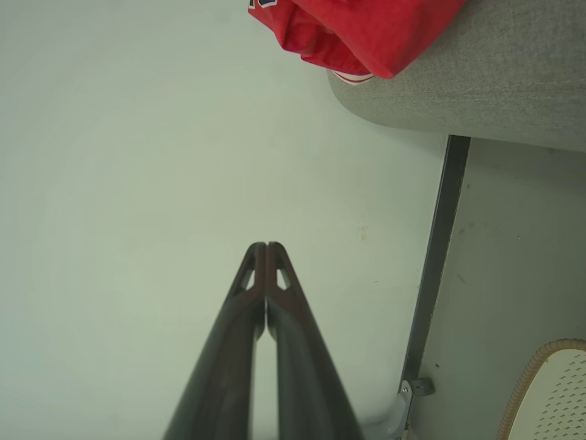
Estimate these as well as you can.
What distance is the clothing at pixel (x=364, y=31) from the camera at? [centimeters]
Depth: 16.9 cm.
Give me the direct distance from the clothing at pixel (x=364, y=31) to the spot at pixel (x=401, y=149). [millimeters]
Roughly 444 mm.
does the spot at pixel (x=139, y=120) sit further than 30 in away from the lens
No
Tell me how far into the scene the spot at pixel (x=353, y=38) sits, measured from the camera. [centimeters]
17.6 cm or so.
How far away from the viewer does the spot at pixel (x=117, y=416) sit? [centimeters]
The spot at pixel (x=117, y=416) sits about 72.8 cm away.
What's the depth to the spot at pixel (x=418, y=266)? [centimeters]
Somewhere near 69.2 cm.
